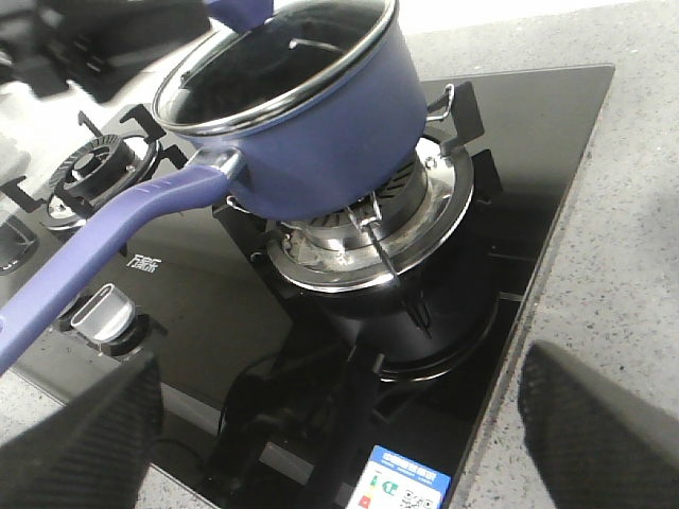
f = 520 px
Operator: Say the depth of the control knob located at (101, 312). (in millimetres)
Robot: Somewhere near 426 mm.
Operator: the depth at the pot located at (319, 127) in millimetres?
Robot: I'd say 292 mm.
Operator: Checking: how far is pixel (329, 188) from my camera right now in millimetres?
Robot: About 320 mm from the camera.
Operator: Range to pixel (429, 87) in millimetres?
Robot: It's 511 mm away.
